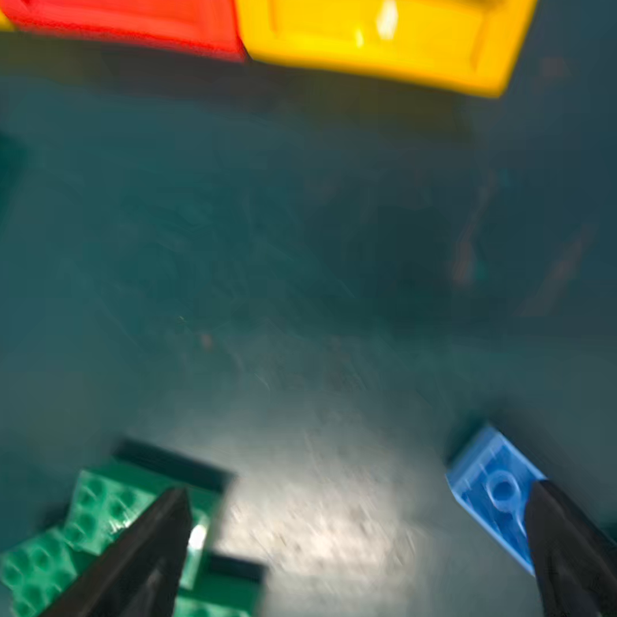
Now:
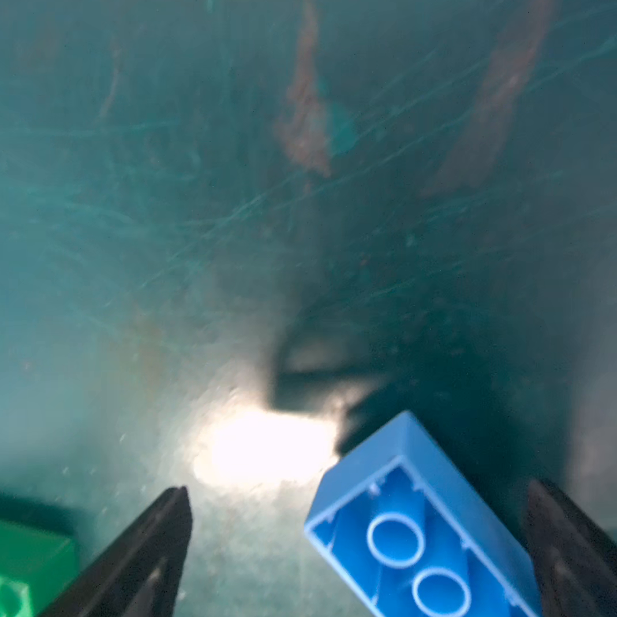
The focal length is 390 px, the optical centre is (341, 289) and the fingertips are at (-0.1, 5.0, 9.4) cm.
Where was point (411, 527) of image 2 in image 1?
[514, 486]
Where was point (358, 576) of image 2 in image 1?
[482, 513]
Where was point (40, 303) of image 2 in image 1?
[266, 322]
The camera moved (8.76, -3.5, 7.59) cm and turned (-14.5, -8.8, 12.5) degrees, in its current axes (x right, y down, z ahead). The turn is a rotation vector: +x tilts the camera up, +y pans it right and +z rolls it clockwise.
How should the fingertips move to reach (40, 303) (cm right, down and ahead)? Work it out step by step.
Same point in image 1: (266, 322)
Lens distortion: small
Corrected for the turn = (266, 322) rotated by (14.5, 8.8, -12.5) degrees = (324, 232)
Shift in x = 324 - 40 = 284 px
Pixels from centre = 324 - 341 = -17 px
Depth = (focal length * move right - pixels from centre * move ahead) / shift = (390 * 8.76 - (-17) * 7.59) / 284 = (3416.4 - (-129.03)) / 284 = 3545.43 / 284 = 12.5 cm
Right of the camera = (x - centre x) * depth / focal length = (40 - 341) * 12.5 / 390 = -9.6 cm
Down from the camera = (y - centre y) * depth / focal length = (303 - 289) * 12.5 / 390 = 0.4 cm
Offset = (right, down, depth) - fingertips = (-9.6, 0.4, 12.5) - (-0.1, 5.0, 9.4) = (-9.5, -4.6, 3.1) cm
If I closed now, would that point be between the fingertips? no
